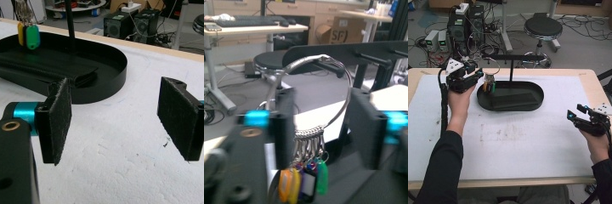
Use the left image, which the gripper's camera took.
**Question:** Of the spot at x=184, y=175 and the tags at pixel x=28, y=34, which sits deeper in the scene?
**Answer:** The tags at pixel x=28, y=34

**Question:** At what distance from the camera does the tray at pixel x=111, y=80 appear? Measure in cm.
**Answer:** 26.9cm

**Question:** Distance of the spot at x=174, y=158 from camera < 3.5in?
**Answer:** No

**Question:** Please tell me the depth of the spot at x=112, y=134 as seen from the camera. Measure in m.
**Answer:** 0.230m

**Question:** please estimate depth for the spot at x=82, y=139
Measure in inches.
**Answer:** 8.9in

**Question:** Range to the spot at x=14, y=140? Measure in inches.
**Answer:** 2.6in

